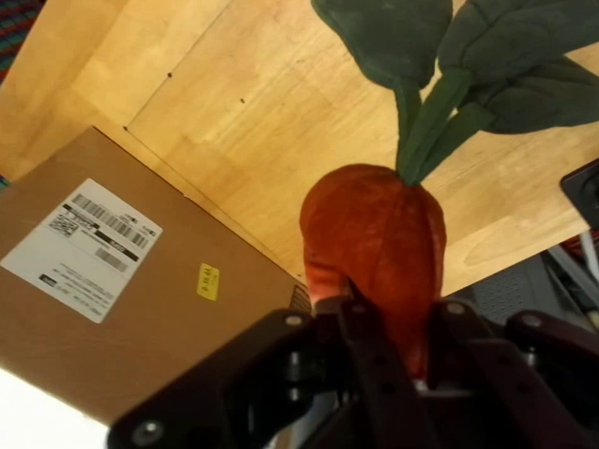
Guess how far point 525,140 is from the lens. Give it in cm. 48.9
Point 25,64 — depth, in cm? 56.1
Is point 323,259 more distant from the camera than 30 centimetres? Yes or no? no
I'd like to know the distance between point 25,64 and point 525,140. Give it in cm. 59.0
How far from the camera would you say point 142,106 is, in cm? 56.0
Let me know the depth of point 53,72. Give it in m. 0.559
